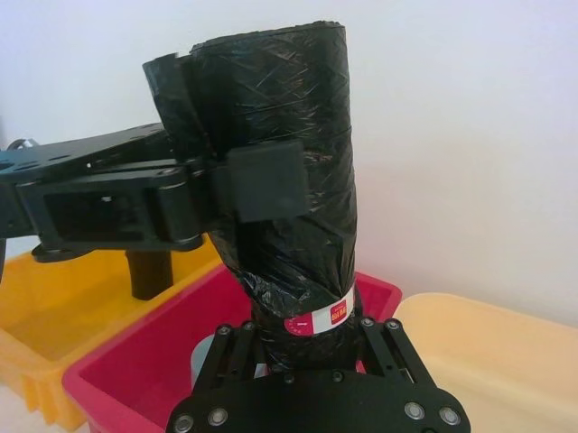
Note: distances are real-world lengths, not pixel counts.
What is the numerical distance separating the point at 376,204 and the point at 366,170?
0.136 feet

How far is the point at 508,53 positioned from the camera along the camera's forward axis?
313 mm

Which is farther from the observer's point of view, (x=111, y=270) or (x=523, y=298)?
(x=111, y=270)

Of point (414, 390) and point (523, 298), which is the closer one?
point (414, 390)

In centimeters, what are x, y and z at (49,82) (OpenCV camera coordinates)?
(-42.3, -23.5, 62.1)

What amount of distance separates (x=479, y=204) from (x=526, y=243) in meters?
0.058

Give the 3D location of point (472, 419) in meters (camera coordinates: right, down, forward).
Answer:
(0.158, 0.175, 0.303)

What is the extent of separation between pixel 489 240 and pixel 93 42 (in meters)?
0.611

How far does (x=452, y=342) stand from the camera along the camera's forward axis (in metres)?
0.350

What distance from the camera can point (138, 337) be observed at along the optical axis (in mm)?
279

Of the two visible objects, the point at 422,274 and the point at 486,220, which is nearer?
the point at 486,220

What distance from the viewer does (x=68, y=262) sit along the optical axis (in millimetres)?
403

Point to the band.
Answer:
(317,318)

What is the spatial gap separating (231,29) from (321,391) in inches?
17.18

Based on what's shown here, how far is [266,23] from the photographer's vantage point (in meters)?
0.408

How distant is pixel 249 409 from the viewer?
0.332 feet

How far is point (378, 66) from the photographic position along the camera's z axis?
0.366 metres

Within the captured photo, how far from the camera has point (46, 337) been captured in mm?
351
